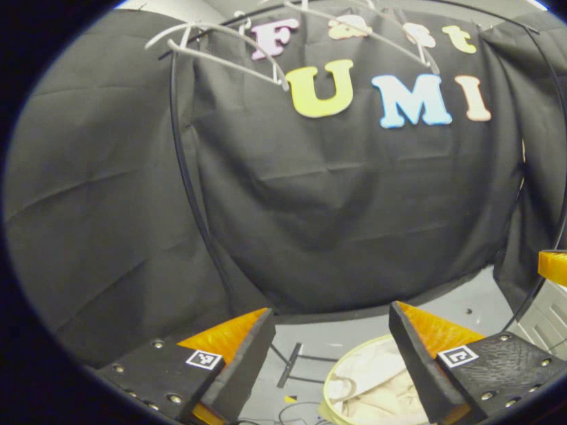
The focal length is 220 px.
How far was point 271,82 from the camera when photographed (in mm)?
813

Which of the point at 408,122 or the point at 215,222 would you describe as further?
the point at 215,222

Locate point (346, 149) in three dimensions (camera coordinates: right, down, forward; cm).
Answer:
(24.9, -28.7, 82.4)

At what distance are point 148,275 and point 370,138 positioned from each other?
109.4 cm

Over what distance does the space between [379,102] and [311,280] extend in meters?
0.986

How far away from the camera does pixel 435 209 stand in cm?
77.0

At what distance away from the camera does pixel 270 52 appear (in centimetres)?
82.1

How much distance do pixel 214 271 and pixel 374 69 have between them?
50.73 inches

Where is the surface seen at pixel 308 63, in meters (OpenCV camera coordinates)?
(0.076, -0.774, 0.788)

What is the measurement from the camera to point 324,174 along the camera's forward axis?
873 millimetres

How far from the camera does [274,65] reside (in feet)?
2.676

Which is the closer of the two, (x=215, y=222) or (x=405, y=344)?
(x=405, y=344)

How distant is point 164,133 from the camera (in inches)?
32.87

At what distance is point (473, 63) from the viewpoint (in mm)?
503

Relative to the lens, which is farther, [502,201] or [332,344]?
[332,344]

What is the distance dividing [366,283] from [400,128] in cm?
82.7

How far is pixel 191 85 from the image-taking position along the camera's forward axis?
0.899 meters

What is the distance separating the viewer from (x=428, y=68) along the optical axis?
625mm

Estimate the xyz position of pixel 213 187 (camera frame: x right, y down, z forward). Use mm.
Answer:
(-334, -129, 994)

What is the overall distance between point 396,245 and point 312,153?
22.90 inches

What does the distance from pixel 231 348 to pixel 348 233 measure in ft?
2.862
